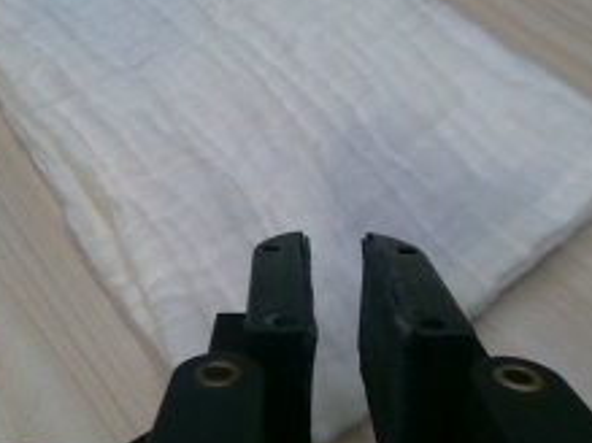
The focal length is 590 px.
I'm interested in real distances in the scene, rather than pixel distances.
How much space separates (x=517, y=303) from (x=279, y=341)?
10.3 centimetres

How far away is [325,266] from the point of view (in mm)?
149

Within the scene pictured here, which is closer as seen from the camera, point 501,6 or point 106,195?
point 106,195

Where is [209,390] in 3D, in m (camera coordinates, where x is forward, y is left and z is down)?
(0.063, 0.009, 0.018)

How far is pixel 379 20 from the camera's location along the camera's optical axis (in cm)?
20.6

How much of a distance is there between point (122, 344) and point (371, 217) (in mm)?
74

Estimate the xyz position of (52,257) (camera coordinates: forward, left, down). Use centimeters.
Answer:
(16.3, 6.9, 1.0)

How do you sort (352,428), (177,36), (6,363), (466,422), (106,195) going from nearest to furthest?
(466,422)
(352,428)
(6,363)
(106,195)
(177,36)

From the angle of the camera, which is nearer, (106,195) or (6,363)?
(6,363)

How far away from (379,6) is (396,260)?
14.5 centimetres

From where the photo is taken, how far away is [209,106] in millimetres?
191

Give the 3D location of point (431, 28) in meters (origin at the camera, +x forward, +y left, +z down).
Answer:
(0.199, -0.045, -0.064)

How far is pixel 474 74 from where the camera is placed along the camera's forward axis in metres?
0.185

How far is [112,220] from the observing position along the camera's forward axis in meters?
0.169

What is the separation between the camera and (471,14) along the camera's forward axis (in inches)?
8.31

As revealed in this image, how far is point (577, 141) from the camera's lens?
16.5cm

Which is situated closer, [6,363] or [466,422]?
[466,422]

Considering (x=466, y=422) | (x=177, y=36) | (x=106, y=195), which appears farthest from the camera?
(x=177, y=36)

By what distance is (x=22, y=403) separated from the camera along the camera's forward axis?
142 mm

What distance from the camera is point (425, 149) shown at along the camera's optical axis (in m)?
0.174

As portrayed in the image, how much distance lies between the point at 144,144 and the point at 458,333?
0.137 meters

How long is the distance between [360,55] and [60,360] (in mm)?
133
